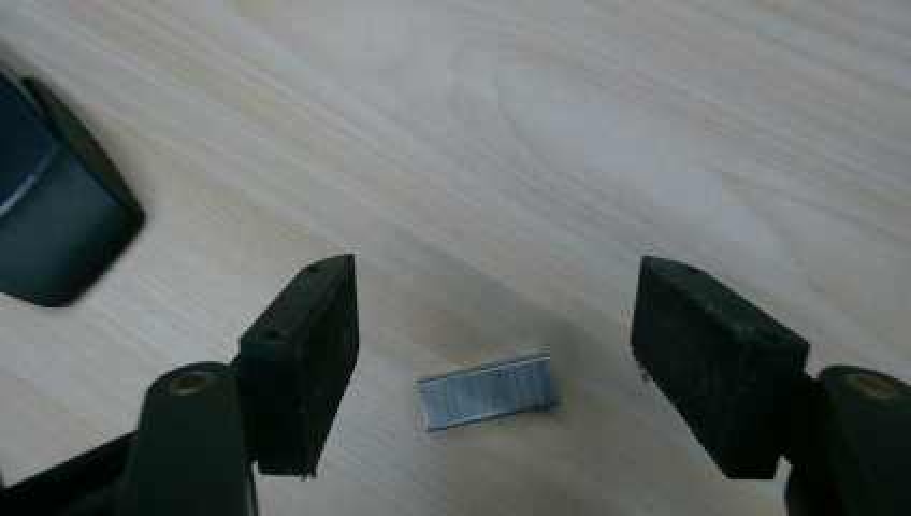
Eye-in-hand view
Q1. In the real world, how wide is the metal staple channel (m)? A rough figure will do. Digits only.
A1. 0.01

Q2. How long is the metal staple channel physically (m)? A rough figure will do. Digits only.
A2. 0.03

